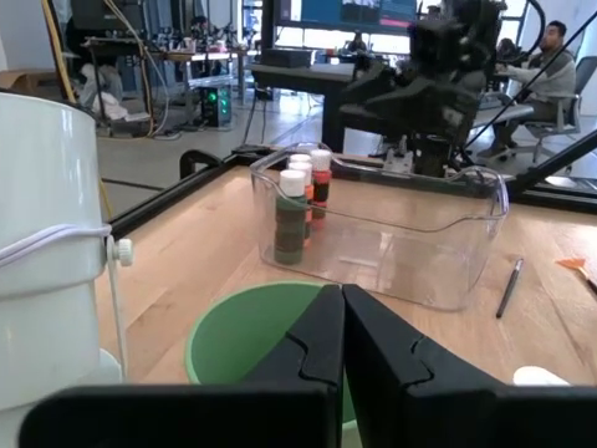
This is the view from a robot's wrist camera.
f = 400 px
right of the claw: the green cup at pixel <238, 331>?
No.
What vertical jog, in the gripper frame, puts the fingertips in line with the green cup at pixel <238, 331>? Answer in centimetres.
5.5 cm down.
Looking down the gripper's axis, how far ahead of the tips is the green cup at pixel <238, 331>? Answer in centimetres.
6.4 cm.
